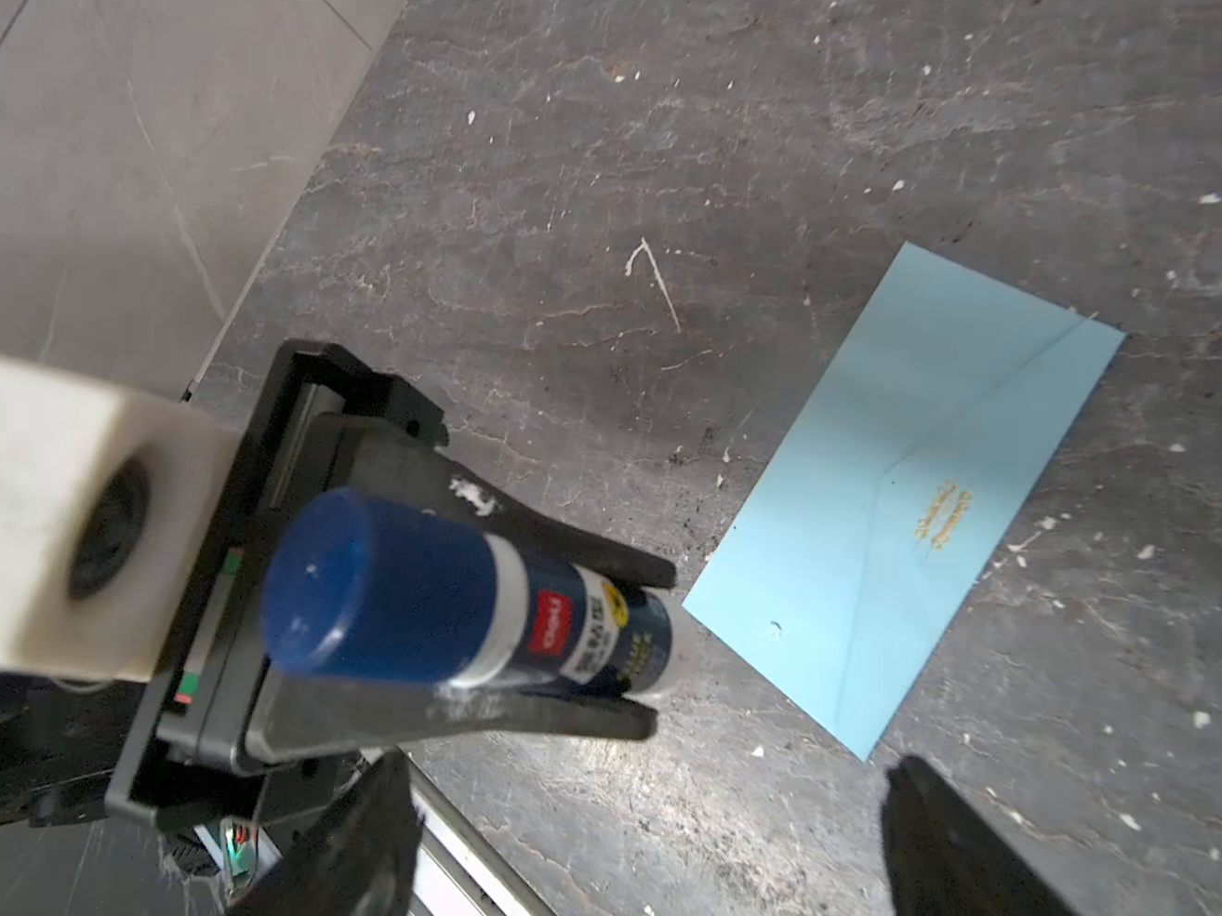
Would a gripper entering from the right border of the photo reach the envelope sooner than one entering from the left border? Yes
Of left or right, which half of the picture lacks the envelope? Left
